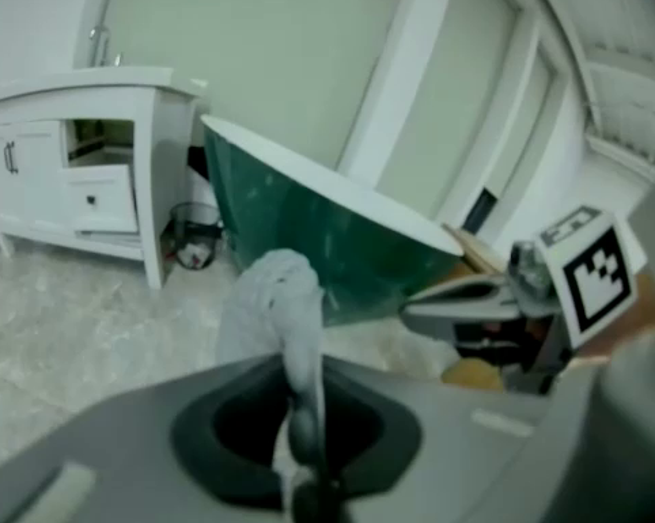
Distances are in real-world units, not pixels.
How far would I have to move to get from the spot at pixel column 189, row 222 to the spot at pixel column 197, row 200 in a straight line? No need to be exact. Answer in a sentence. It comes to 14 centimeters.
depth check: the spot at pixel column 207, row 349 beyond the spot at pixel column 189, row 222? No.
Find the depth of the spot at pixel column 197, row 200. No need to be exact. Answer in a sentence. It's about 91 centimeters away.
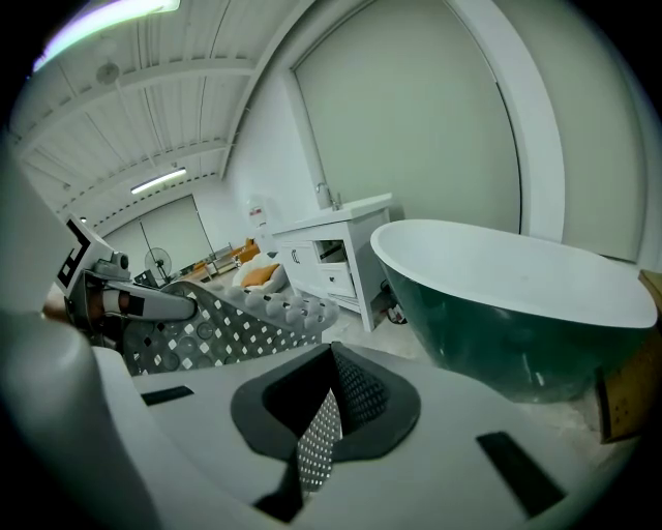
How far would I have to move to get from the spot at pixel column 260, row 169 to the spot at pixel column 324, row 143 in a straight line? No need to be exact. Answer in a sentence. It comes to 127 centimeters.
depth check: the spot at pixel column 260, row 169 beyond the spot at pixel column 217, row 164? No.
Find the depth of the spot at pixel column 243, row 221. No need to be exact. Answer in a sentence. It's about 345 centimeters away.
